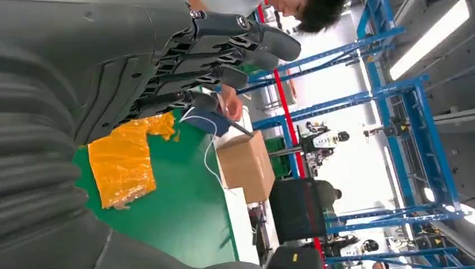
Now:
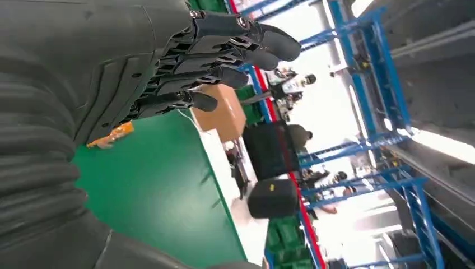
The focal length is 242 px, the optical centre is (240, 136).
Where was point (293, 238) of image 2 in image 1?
out of view
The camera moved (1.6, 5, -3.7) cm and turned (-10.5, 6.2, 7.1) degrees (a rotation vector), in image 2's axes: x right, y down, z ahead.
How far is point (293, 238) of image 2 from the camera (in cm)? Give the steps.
Same point in image 1: out of view, so can't triangulate
Depth ≈ 252.9 cm
